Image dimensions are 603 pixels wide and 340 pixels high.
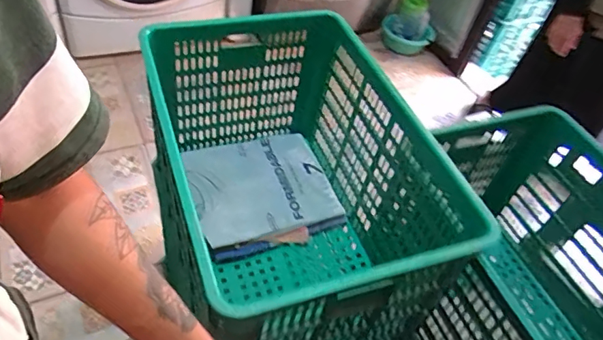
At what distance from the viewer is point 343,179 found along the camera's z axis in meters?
1.14

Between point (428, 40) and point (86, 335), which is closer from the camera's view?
point (86, 335)

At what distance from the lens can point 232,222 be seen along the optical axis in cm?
104.7

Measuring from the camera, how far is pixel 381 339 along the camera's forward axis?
2.982ft

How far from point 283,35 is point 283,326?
599mm

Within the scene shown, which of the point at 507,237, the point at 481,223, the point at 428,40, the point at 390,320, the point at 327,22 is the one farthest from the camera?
the point at 428,40

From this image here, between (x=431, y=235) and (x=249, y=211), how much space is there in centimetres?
41.3

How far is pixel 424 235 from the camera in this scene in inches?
33.66

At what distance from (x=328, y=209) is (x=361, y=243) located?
0.11 metres

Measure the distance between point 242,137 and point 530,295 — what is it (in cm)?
79.5

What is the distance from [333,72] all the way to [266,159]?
0.27m

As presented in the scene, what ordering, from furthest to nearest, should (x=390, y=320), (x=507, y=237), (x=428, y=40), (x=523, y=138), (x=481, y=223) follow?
(x=428, y=40)
(x=507, y=237)
(x=523, y=138)
(x=390, y=320)
(x=481, y=223)

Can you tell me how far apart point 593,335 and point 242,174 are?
84.1cm

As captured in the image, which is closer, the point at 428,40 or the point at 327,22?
the point at 327,22

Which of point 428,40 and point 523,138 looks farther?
point 428,40

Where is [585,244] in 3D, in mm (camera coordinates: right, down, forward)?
(603, 155, 1065)

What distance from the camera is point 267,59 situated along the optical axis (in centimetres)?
106.1

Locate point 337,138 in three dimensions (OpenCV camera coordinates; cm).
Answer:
(8.3, -7.5, 113.2)

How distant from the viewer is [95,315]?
1339 mm

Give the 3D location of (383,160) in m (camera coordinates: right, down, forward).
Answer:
(0.160, -0.019, 0.960)

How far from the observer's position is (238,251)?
1.03 meters

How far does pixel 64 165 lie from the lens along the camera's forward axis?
390 millimetres

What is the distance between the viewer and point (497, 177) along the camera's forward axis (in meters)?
1.24
